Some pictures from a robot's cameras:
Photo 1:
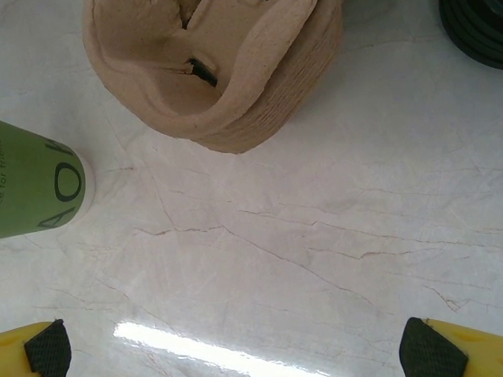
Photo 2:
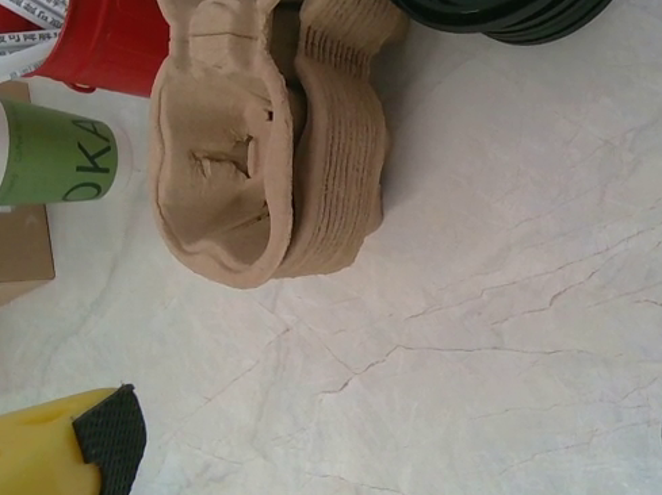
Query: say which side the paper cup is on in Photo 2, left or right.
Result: Left
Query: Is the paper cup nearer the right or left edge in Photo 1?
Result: Left
